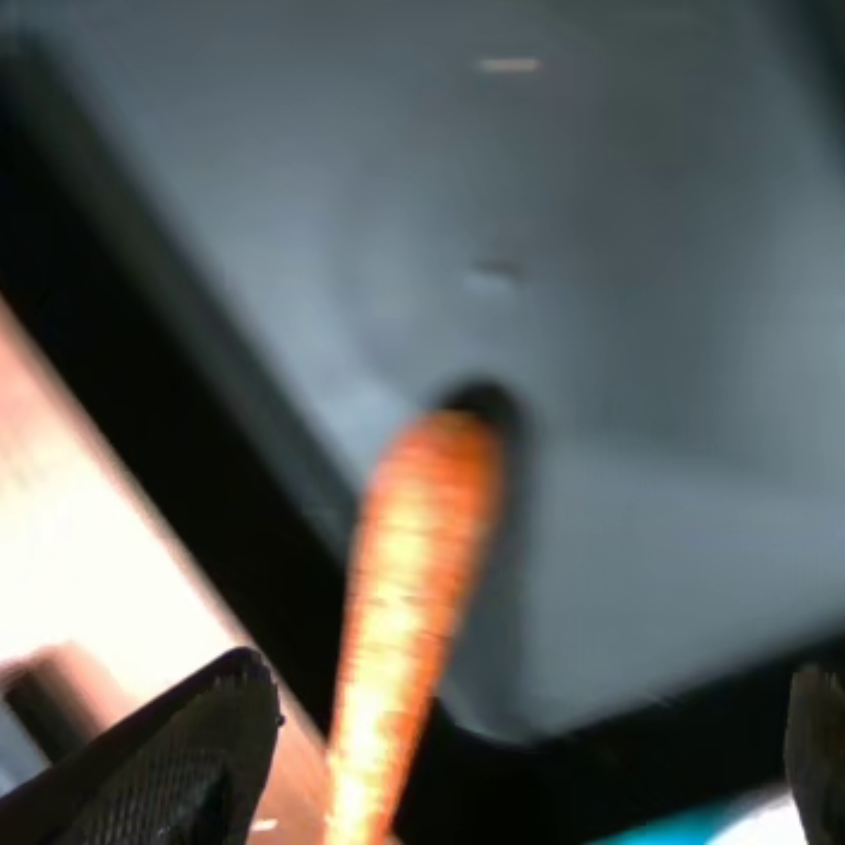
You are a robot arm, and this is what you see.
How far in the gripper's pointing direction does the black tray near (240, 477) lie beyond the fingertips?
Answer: Still 4.8in.
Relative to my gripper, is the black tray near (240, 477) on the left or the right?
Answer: It's left for the black tray near (240, 477).
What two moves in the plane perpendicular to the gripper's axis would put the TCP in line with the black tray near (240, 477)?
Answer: It's 3.3in to the left and 1.7in down in the gripper's frame.
